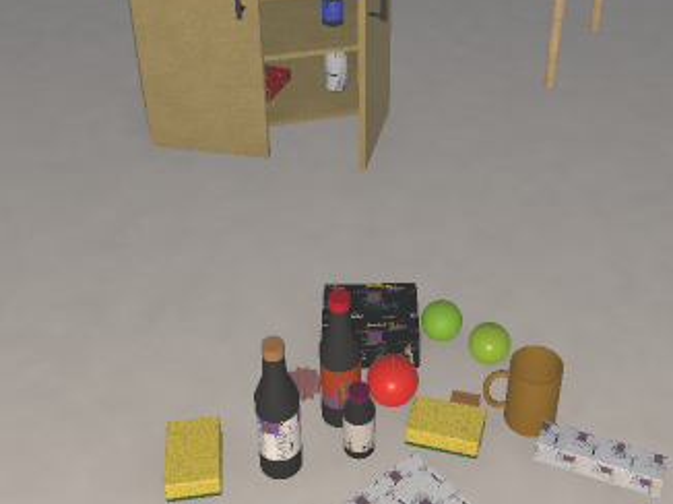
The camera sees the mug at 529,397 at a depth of 1.3 meters.
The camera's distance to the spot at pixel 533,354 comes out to 1.4 meters.
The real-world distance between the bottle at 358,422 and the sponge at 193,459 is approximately 0.2 meters.
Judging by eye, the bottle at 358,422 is 1.3 meters from the camera.
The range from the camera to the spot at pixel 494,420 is 1.4 meters.
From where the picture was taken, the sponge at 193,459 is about 1.3 meters away.
